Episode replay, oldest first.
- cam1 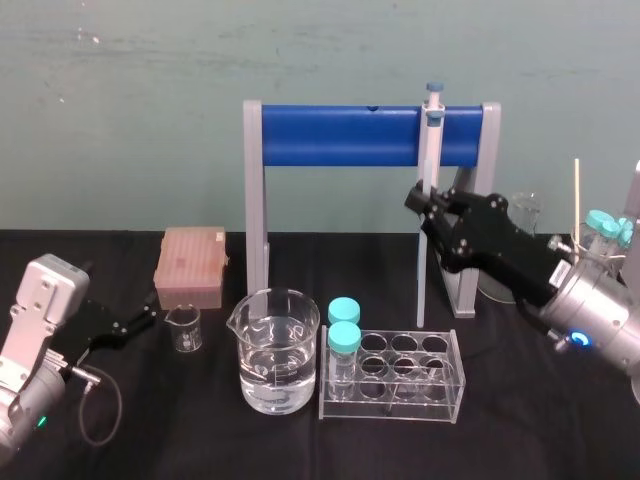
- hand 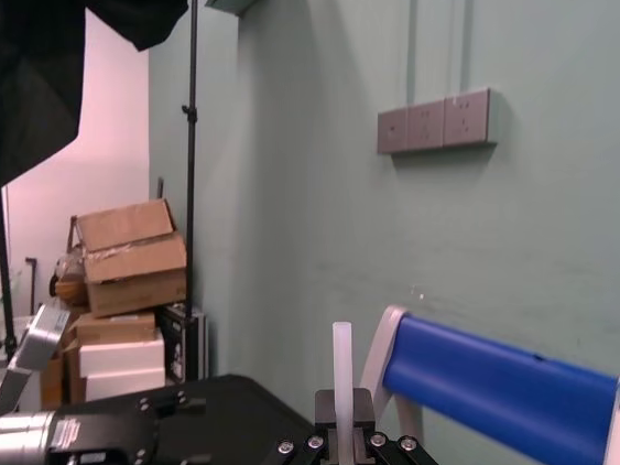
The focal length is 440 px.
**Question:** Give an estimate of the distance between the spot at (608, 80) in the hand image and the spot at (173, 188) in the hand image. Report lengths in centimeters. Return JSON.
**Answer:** {"value_cm": 200.5}

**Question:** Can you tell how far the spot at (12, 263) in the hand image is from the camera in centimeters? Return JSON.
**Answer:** {"value_cm": 233.1}

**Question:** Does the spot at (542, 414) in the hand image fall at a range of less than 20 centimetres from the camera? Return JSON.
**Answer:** {"value": false}

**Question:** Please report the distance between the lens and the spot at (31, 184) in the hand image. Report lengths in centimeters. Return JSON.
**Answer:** {"value_cm": 234.5}

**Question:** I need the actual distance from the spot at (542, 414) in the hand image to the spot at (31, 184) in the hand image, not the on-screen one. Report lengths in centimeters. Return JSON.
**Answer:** {"value_cm": 267.0}

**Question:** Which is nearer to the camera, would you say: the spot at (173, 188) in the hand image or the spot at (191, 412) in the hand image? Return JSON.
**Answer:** {"value": "spot at (191, 412) in the hand image"}

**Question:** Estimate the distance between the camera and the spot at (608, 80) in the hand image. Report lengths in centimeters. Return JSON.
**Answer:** {"value_cm": 59.5}

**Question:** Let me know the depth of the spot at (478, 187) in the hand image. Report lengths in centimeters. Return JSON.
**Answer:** {"value_cm": 76.7}

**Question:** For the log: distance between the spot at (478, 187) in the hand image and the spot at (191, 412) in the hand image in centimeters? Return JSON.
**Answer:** {"value_cm": 58.9}

